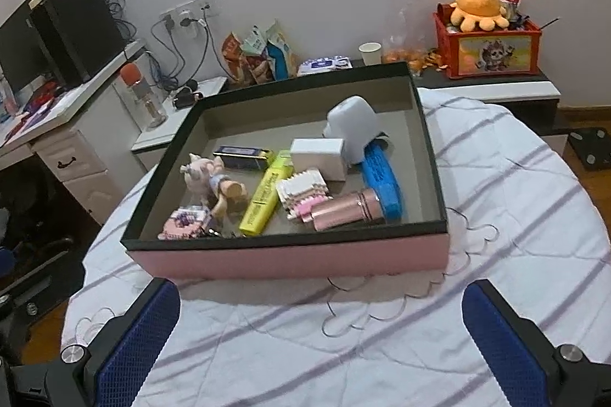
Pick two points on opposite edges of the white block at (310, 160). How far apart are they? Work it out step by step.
Physical size ≈ 5.3 cm
Opposite edges: (291, 160), (346, 160)
Apparent size = 346 - 291 = 55 px
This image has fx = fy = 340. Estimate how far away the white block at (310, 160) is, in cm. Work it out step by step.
Depth = focal length · physical size / apparent size = 340 · 5.3 / 55 = 32.8 cm
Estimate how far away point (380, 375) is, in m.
0.202
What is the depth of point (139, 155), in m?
1.138
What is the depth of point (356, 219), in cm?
24.8
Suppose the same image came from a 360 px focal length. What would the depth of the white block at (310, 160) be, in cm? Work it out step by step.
Depth = focal length · physical size / apparent size = 360 · 5.3 / 55 = 34.7 cm
